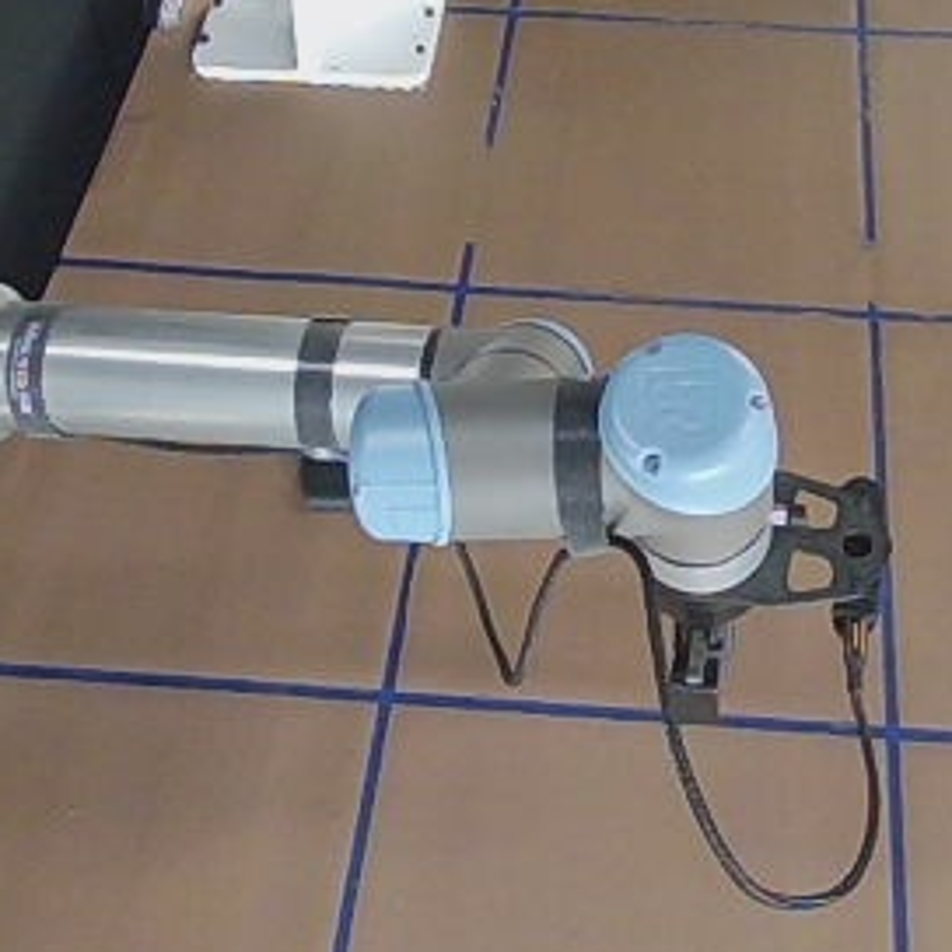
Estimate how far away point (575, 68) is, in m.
1.43
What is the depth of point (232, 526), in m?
1.11
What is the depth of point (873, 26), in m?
1.47
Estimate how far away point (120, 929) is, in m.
0.93
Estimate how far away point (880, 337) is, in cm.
122.2
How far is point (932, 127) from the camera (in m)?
1.38
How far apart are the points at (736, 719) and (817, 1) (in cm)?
85.3
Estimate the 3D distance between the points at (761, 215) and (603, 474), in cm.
77.2
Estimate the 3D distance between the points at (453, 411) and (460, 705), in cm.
51.1
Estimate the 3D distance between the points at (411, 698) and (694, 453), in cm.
57.0
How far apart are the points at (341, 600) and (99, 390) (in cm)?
40.6
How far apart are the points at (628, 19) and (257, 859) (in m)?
0.95
